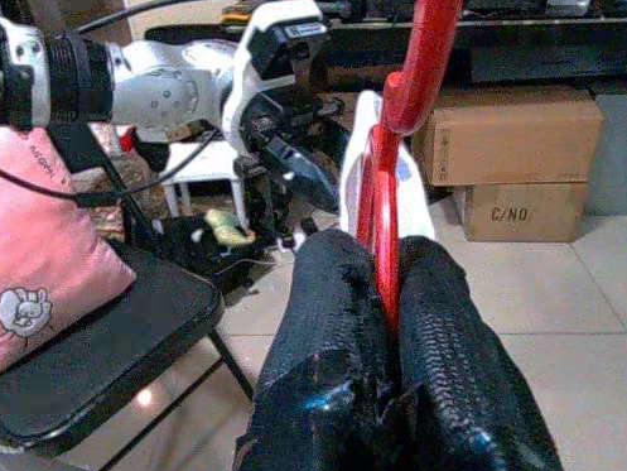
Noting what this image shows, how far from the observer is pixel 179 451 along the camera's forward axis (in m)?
1.07

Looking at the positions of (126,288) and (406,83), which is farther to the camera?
(126,288)

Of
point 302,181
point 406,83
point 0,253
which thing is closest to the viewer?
point 406,83

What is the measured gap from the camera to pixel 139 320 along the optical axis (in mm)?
875

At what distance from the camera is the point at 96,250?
2.847ft

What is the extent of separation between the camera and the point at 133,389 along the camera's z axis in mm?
806

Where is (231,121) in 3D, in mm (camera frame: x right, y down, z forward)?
(-58, -79, 350)

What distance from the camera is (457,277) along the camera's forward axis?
0.08 meters

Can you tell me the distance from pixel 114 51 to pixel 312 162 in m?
0.17

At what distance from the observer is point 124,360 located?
2.679ft

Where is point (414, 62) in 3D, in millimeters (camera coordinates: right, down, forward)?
(14, -24, 67)

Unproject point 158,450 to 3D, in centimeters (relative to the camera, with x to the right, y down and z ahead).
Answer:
(-32.0, 43.9, 107.4)

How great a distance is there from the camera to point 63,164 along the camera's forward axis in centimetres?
85.5

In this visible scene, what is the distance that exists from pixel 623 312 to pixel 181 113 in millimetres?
1231

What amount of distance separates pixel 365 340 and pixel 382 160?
32 millimetres

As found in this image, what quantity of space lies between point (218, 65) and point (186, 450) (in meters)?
0.91

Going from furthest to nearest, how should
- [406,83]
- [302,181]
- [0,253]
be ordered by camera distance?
[0,253] → [302,181] → [406,83]

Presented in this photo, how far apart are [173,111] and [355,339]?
34.9 centimetres

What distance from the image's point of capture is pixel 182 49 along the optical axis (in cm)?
38.5

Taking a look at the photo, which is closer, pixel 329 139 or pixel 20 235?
pixel 329 139

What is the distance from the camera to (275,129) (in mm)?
328

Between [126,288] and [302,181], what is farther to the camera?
[126,288]

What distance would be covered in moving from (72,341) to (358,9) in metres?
0.94
